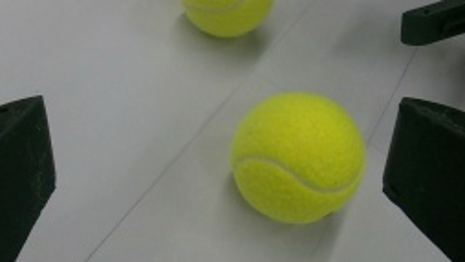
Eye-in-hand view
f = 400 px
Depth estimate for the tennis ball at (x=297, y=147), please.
17.5cm

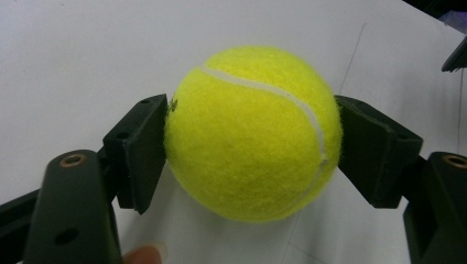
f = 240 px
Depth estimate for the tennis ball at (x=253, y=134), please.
6.1cm

